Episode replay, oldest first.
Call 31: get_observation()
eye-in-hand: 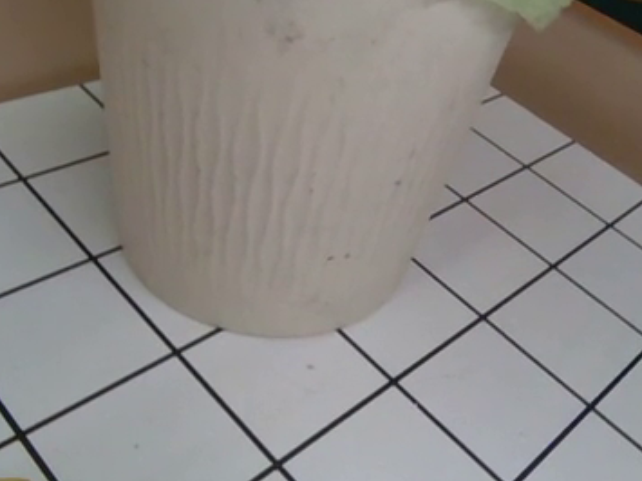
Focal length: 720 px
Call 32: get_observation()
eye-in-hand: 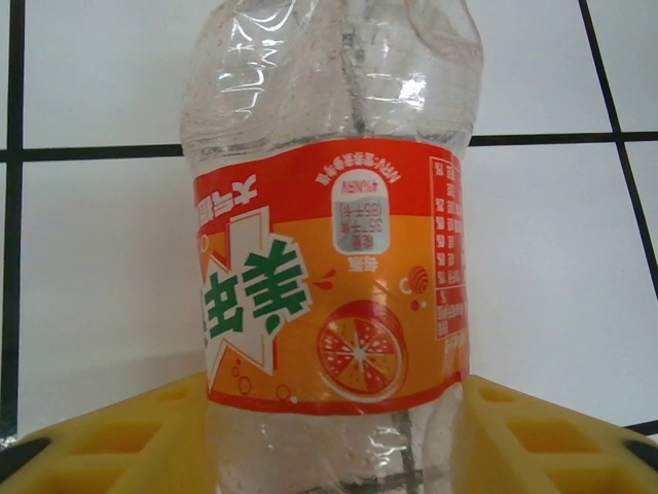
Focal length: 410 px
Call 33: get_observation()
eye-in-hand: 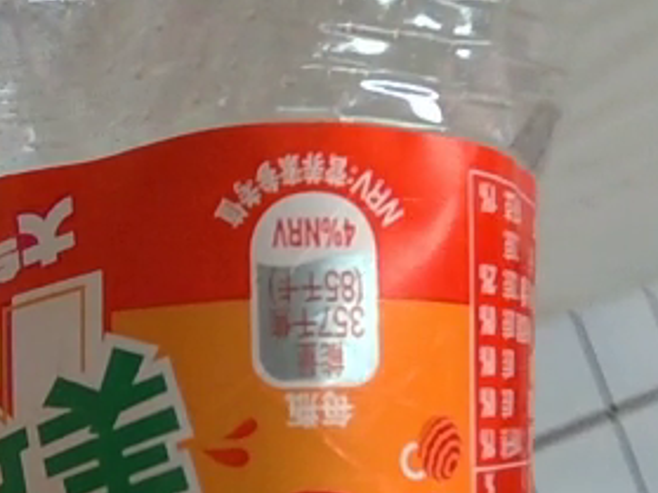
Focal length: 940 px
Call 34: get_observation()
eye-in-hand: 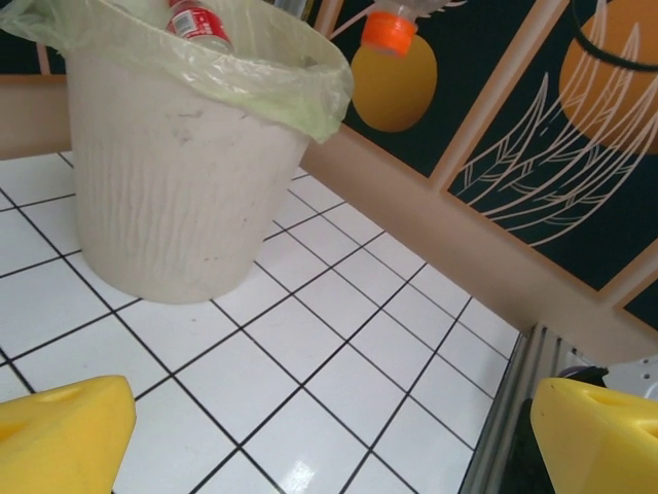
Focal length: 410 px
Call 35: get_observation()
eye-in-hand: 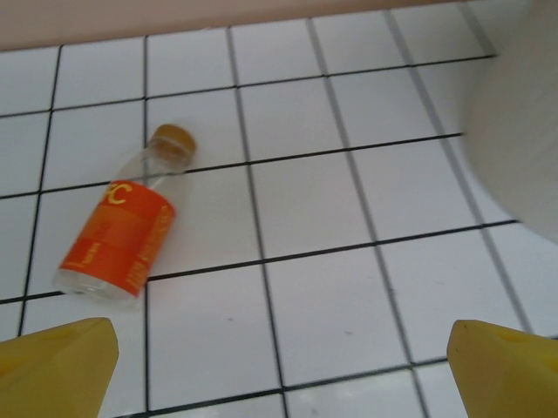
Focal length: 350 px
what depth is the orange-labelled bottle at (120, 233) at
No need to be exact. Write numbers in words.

twenty-four centimetres

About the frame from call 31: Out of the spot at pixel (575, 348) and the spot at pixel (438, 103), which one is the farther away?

the spot at pixel (575, 348)

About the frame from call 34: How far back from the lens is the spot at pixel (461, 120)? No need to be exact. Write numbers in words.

seventy-one centimetres

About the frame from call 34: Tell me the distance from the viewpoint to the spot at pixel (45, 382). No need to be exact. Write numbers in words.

thirty-six centimetres

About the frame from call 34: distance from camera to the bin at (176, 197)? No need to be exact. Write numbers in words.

thirty-seven centimetres

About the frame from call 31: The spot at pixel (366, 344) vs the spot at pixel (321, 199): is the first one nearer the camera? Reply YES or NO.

NO

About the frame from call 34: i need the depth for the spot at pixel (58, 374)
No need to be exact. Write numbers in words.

thirty-seven centimetres

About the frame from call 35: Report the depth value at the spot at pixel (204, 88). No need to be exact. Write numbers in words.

thirty-eight centimetres

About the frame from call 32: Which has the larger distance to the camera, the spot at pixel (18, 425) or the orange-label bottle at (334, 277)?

the spot at pixel (18, 425)

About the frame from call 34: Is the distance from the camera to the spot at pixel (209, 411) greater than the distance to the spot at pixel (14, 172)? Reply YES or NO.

NO

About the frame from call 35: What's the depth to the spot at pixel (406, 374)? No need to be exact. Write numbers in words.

twenty-six centimetres

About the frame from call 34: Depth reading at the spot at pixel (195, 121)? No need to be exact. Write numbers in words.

thirty-two centimetres

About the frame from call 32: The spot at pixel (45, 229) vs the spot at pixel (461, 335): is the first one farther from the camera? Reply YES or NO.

YES

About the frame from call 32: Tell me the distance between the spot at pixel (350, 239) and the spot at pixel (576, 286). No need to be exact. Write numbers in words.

eleven centimetres

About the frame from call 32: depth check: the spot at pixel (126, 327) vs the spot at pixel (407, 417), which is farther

the spot at pixel (126, 327)

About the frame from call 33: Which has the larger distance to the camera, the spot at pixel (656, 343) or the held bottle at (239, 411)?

the spot at pixel (656, 343)

